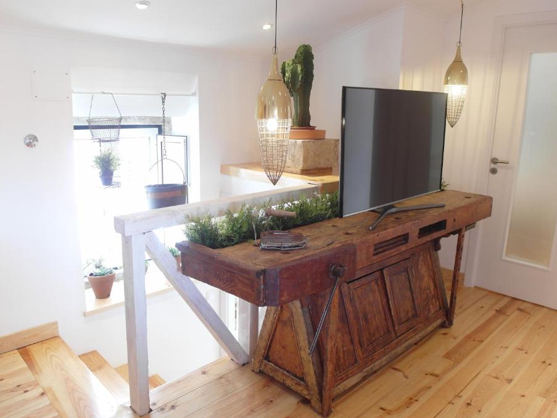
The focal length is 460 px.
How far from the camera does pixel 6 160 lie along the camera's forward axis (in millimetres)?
2800

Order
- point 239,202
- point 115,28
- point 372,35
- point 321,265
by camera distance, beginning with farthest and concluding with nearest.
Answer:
1. point 372,35
2. point 115,28
3. point 239,202
4. point 321,265

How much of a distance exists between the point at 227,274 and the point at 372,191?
3.02 ft

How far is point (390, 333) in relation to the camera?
244 centimetres

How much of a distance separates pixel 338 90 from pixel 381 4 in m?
0.81

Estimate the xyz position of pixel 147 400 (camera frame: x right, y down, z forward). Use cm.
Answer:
(-57, 84, 201)

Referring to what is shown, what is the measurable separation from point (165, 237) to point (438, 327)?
7.95 feet

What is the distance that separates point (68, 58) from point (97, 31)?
0.27 m

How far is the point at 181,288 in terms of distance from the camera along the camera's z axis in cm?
210

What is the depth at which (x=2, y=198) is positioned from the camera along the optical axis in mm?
2821

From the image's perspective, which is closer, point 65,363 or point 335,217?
point 335,217

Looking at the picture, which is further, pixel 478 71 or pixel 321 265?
pixel 478 71

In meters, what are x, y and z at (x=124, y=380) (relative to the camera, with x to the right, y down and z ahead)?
(-1.13, 1.25, 3.36)

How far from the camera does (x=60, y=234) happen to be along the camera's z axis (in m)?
3.10

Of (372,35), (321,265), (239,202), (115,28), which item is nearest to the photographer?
(321,265)

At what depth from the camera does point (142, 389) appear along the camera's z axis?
78.0 inches

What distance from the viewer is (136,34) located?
3.08 m

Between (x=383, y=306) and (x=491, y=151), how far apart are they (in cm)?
177

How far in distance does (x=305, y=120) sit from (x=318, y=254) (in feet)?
5.79

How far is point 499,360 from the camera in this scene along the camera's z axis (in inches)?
101

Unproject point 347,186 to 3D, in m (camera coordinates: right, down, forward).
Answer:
(0.32, -0.10, 2.12)

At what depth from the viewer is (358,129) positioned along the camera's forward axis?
2129 millimetres

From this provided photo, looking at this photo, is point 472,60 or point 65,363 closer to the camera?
point 65,363
